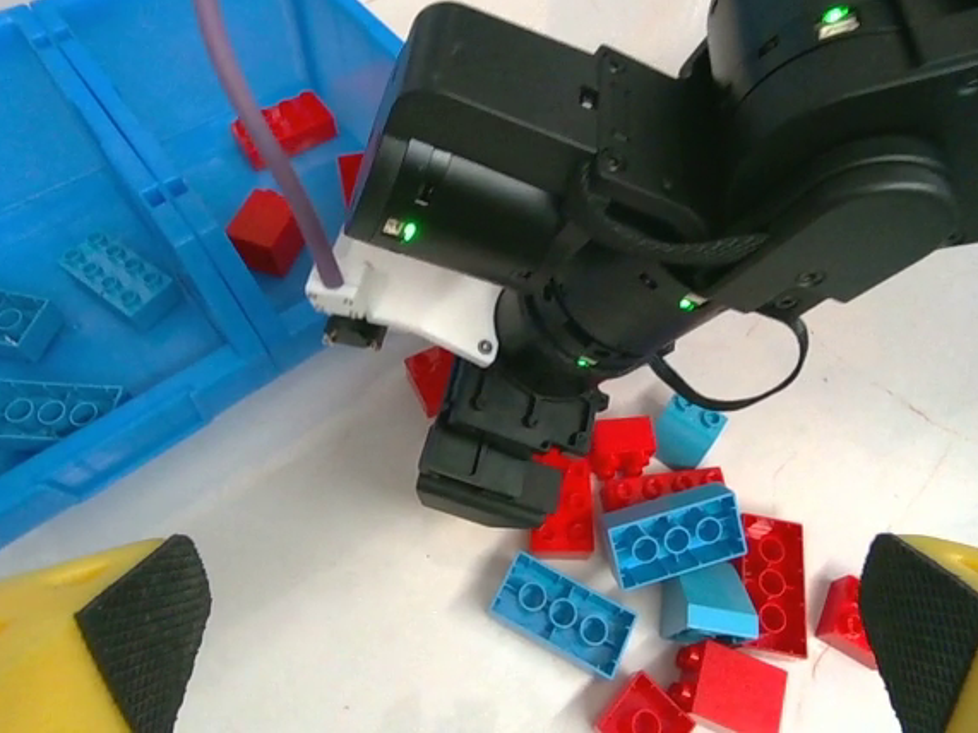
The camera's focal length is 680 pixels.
If the camera pans steadily, which direction, left or right, makes the blue bin at (125, 29) drop out of view soonest? Answer: Right
If the arm carries something sideways from the light blue brick at (550, 608) to the red lego at (266, 235), which direction does it move across the picture, left or right? Answer: Left
If the red lego at (266, 235) were pushed sideways until it fit snugly against the light blue brick at (550, 608), which way would it travel in the photo, right or left? Answer: Right
